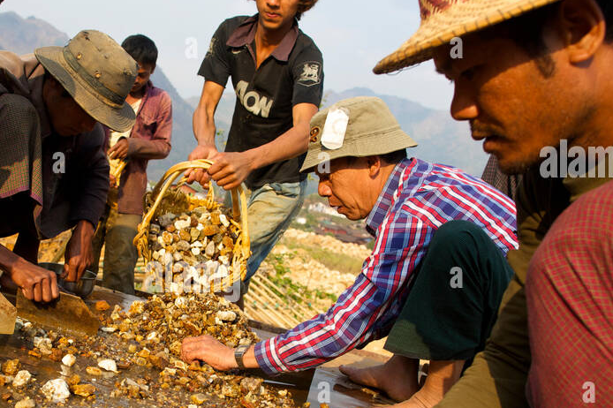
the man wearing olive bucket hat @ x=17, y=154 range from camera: 2.2 m
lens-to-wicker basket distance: 2.6 m
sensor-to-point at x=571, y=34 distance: 1.0 m
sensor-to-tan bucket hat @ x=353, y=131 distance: 2.0 m
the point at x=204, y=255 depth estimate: 2.6 m
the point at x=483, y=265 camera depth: 1.9 m
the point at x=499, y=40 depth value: 1.1 m
